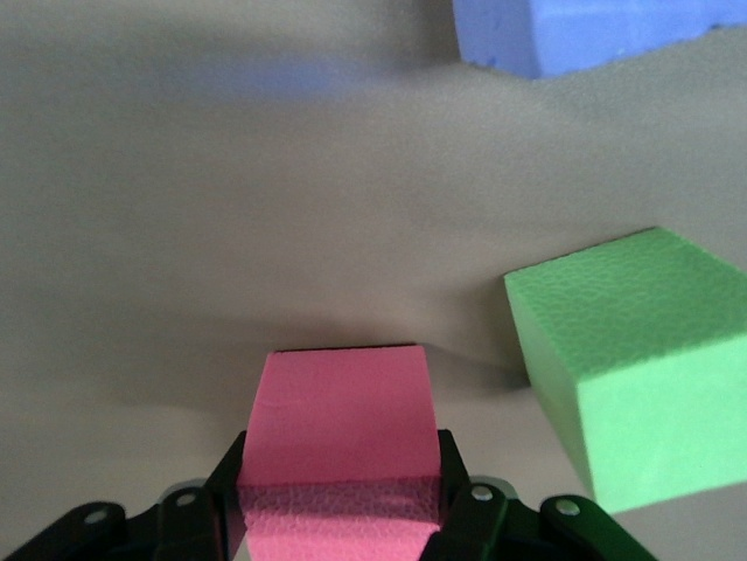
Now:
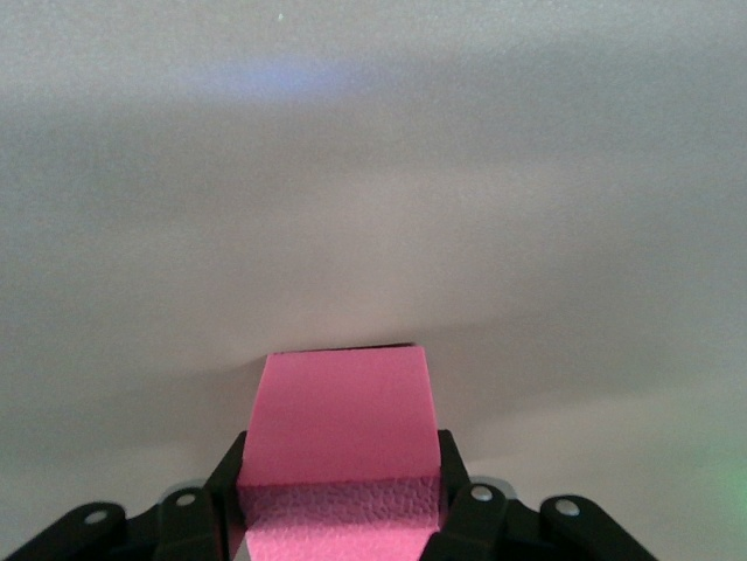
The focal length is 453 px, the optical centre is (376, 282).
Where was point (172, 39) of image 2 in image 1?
out of view
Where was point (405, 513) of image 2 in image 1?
moved
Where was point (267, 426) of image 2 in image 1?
moved
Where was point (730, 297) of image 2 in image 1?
[19, 365]
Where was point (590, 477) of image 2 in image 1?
out of view
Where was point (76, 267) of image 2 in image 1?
out of view
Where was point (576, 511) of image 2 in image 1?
on the gripper
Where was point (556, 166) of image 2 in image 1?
out of view
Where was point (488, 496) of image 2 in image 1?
on the gripper
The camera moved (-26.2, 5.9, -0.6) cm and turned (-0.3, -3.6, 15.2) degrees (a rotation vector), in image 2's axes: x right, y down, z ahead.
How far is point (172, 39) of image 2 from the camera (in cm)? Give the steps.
In image 1: out of view, so can't triangulate
Estimated depth ≈ 12.2 cm
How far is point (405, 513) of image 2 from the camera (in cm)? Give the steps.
In image 1: it moved, so can't triangulate
Estimated depth ≈ 12.5 cm
